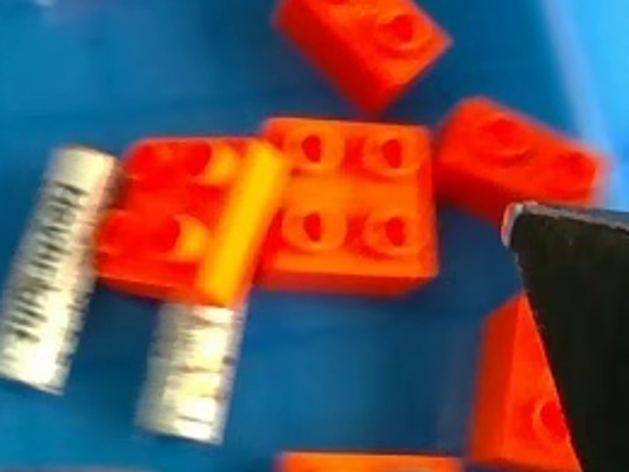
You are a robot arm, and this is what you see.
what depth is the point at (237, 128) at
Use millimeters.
200 mm
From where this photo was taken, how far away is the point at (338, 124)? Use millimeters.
184 mm
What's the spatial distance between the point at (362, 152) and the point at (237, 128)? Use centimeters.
3.2 cm
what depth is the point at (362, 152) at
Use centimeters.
18.1 cm
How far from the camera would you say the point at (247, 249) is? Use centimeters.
16.8 cm
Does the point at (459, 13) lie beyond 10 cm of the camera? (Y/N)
Y
